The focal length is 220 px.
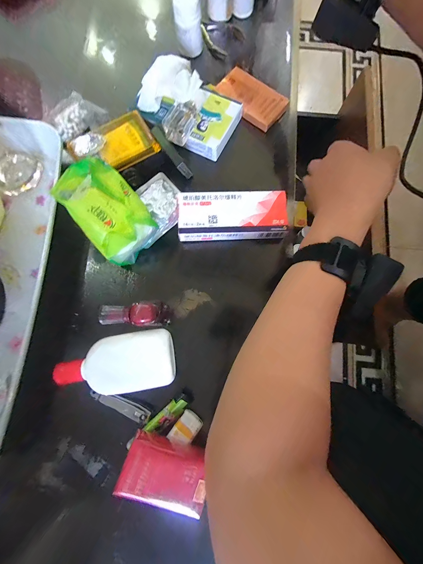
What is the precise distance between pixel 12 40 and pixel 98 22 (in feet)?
0.562

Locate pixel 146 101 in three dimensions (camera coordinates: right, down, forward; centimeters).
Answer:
(-8.6, -24.0, 29.8)

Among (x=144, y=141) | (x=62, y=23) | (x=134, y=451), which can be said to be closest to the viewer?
(x=134, y=451)

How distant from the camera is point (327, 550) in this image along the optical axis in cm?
11.7

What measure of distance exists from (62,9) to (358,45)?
1.860ft

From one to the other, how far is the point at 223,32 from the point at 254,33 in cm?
10.7

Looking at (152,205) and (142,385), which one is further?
(152,205)

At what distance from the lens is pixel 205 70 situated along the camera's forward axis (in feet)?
1.222

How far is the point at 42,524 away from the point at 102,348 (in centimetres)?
30.1

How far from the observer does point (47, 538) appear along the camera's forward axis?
0.288m

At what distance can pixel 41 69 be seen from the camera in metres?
0.491

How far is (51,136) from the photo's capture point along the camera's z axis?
0.304 metres

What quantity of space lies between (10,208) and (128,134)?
191 millimetres

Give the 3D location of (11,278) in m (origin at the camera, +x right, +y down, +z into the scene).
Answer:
(-0.256, -0.004, 0.285)

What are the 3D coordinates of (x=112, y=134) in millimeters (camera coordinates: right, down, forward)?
(-128, -191, 291)

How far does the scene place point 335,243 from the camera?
198mm

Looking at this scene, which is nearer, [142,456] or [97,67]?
[142,456]

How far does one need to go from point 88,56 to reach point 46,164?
1.263 ft

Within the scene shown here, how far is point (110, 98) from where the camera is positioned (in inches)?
21.80

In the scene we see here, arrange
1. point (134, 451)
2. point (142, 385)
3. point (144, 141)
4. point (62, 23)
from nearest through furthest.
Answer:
point (134, 451) < point (142, 385) < point (144, 141) < point (62, 23)

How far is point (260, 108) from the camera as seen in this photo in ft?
1.050

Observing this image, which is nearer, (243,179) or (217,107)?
(217,107)

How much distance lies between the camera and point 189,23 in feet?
1.056
